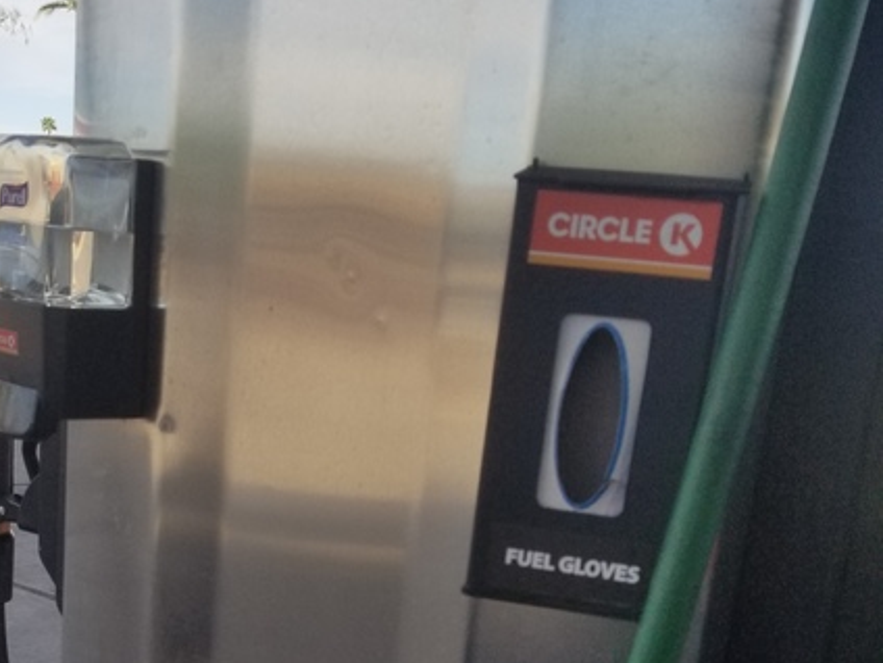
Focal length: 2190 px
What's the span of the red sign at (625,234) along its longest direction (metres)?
Approx. 0.14 m.
